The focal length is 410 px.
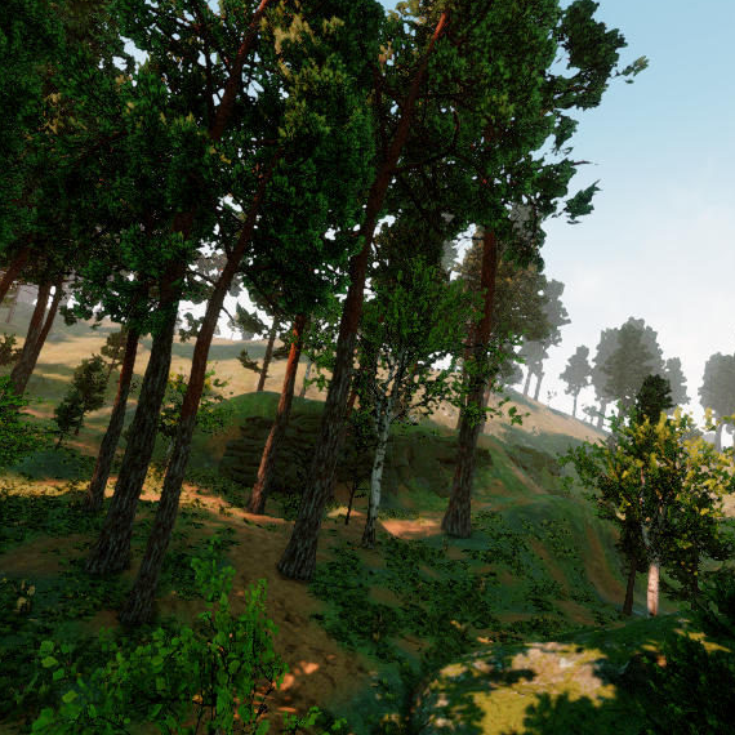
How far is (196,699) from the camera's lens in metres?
9.78

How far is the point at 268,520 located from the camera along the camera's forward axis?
2489 centimetres

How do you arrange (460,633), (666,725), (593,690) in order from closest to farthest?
(666,725) → (593,690) → (460,633)

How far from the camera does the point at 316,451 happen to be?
18.3 metres

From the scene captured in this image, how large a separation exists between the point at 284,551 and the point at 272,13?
2498 cm

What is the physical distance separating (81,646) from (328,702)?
6471mm

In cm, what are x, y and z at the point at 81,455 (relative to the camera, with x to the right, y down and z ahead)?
(-1931, 594, 2759)

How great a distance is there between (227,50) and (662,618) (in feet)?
93.2

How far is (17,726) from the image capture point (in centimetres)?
814

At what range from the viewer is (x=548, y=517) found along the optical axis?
34025 millimetres

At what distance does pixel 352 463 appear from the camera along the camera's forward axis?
1466 inches

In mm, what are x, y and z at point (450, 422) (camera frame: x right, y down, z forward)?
(14445, 9493, 72909)

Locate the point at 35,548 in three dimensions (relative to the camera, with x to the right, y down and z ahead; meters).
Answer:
(-12.02, 6.54, 14.85)

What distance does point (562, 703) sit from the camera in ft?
33.3

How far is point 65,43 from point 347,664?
22496 millimetres

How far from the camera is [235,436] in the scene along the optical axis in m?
37.3

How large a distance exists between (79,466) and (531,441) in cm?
6901

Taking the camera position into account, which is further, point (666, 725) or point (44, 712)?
point (666, 725)

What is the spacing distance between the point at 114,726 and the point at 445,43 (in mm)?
28795

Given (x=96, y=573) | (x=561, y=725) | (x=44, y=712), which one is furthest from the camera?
(x=96, y=573)

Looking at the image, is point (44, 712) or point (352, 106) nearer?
point (44, 712)

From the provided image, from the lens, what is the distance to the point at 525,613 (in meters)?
20.3

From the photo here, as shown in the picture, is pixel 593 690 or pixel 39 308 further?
pixel 39 308
